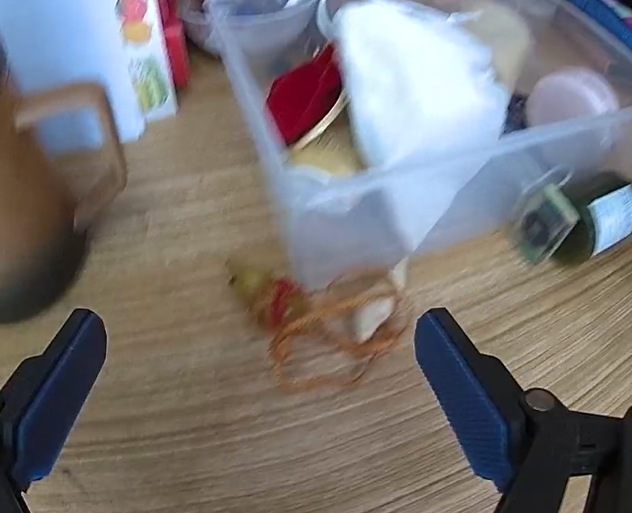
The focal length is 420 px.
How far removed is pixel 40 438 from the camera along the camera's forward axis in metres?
0.06

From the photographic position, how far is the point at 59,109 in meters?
0.12

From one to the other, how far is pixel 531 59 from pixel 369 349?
27.1cm

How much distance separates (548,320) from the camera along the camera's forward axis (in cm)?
18.2

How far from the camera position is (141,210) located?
0.668 feet

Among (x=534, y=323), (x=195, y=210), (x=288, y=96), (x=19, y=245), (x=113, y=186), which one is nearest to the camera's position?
(x=19, y=245)

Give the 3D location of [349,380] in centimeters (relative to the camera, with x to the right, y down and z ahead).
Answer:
(1.4, 5.1, 16.5)

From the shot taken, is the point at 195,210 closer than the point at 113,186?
No

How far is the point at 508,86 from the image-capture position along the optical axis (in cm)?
21.4

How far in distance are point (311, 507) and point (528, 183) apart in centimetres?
16.4

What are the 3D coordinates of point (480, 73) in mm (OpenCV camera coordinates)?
(85, -87, 181)

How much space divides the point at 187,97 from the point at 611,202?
0.27 m

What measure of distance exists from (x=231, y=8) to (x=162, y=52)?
0.158 ft

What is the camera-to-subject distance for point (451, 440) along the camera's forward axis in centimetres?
15.2

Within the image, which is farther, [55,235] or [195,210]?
[195,210]

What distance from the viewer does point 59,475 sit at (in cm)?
12.9

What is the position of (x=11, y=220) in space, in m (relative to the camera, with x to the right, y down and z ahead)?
(-0.112, -0.010, 0.124)

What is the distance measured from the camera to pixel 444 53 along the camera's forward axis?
0.509 ft

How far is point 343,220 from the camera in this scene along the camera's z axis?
0.464 ft

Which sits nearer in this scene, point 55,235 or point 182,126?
point 55,235

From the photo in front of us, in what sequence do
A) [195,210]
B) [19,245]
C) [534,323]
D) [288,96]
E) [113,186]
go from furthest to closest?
1. [288,96]
2. [195,210]
3. [534,323]
4. [113,186]
5. [19,245]

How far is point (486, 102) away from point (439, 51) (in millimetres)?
36

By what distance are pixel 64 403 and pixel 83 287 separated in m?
0.12
